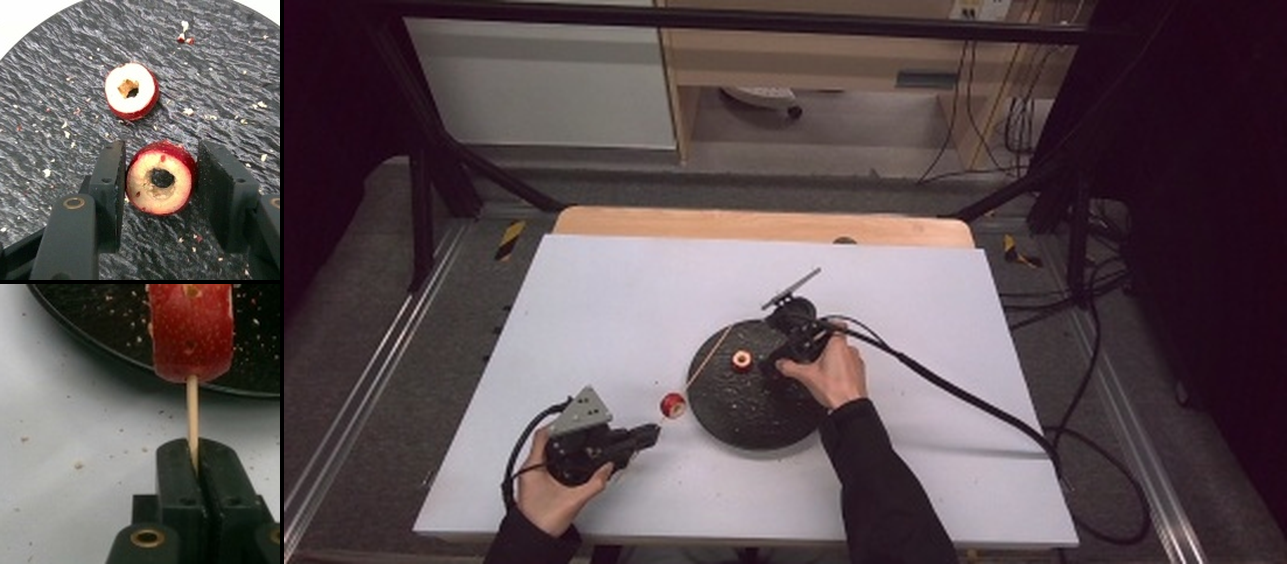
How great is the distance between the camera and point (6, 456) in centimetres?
15.1

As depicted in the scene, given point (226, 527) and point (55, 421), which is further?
point (55, 421)

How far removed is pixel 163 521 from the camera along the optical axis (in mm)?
77

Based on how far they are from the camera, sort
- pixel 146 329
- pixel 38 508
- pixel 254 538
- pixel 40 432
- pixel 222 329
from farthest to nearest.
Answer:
1. pixel 146 329
2. pixel 40 432
3. pixel 38 508
4. pixel 222 329
5. pixel 254 538

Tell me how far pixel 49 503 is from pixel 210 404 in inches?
3.33

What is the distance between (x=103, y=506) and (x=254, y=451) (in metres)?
0.069

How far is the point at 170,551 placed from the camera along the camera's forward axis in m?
0.066

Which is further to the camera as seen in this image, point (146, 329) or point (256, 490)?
point (146, 329)

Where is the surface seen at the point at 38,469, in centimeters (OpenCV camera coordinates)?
(-3.8, 1.7, 14.9)

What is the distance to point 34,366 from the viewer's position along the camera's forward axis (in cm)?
18.2

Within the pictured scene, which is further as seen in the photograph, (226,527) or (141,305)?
(141,305)

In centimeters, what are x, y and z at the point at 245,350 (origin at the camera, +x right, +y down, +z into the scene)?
(5.0, -3.5, 19.4)

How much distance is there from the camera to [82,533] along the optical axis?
136mm

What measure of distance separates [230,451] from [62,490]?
0.071 m

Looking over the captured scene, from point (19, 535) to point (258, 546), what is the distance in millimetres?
91

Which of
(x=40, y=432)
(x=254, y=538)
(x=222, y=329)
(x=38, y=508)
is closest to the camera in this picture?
(x=254, y=538)

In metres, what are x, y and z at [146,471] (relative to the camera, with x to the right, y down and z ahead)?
(0.003, 0.019, 0.156)

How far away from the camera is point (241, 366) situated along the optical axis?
180mm

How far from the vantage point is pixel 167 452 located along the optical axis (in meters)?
0.100

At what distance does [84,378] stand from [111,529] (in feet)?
0.241

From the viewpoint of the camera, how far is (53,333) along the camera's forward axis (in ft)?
0.652

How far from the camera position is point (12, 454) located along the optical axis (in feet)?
0.499

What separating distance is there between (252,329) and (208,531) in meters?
0.153
